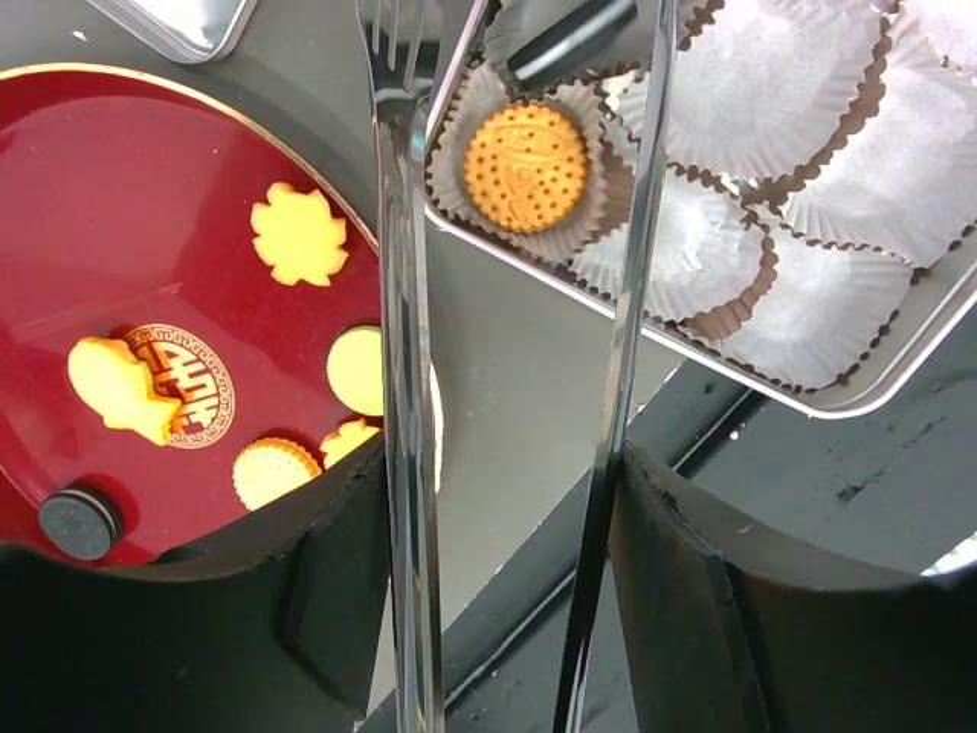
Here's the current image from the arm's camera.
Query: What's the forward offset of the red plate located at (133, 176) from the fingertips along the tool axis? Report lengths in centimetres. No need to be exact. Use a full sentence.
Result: In the gripper's forward direction, the gap from the tips to the red plate located at (133, 176) measures 16 cm.
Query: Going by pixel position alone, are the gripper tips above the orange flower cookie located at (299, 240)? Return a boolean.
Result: False.
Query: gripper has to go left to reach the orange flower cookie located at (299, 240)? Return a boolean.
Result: True
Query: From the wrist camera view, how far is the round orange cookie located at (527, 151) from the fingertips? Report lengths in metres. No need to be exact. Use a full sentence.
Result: From the fingertips, the distance to the round orange cookie located at (527, 151) comes to 0.13 m.
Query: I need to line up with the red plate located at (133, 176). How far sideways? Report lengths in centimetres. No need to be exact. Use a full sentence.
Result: For the fingers to line up with the red plate located at (133, 176), the hand should shift 17 cm to the left.
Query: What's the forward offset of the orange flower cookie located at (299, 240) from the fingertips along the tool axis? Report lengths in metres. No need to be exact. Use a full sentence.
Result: The approach-axis offset between the TCP and the orange flower cookie located at (299, 240) is 0.13 m.
